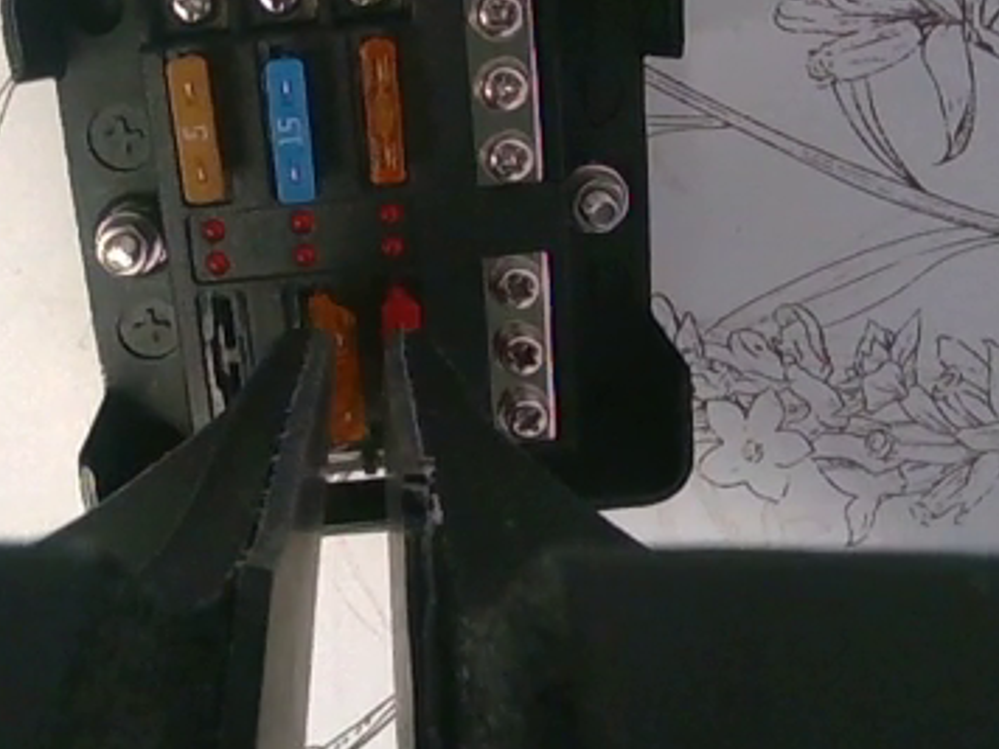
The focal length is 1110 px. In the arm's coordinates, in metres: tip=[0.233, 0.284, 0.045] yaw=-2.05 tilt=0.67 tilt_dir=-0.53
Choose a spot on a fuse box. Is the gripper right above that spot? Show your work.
Fuse box: pixel (430, 175)
Spot straight below the gripper: (326, 340)
Offset right in the picture: about 0.014 m
Offset up in the picture: about 0.023 m
Picture right, in the arm's axes = (cos(yaw), sin(yaw)) = (cos(-2.05), sin(-2.05)) = (-0.461, -0.887)
Picture up, in the arm's axes = (-sin(yaw), cos(yaw)) = (0.887, -0.461)
Move = offset right * picture right + offset up * picture up = 0.014 * (-0.461, -0.887) + 0.023 * (0.887, -0.461) = (0.014, -0.023) m
Goal = tip + move = (0.233, 0.284) + (0.014, -0.023) = (0.247, 0.261) m
Distance to move = sqrt(0.014^2 + (-0.023)^2) = 0.027 m
Lined up (within 0.02 m)? 0.027 >= 0.02, so no
